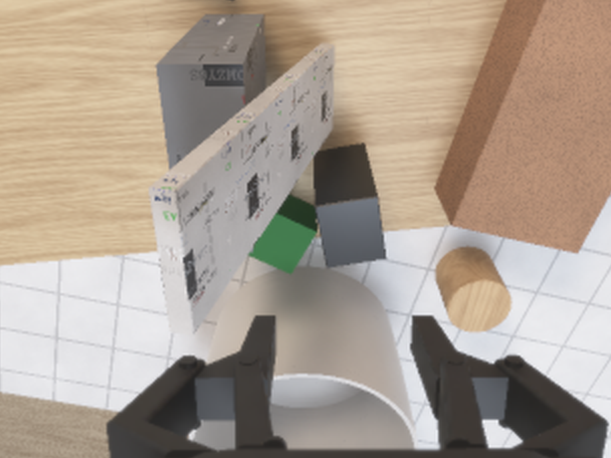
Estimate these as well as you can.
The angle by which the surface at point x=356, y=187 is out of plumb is 0 degrees.
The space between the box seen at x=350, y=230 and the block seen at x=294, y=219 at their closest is 0.6 cm.
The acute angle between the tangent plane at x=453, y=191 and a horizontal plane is 89 degrees.
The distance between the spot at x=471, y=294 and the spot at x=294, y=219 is 14.8 cm.
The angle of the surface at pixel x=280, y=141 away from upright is 15 degrees.
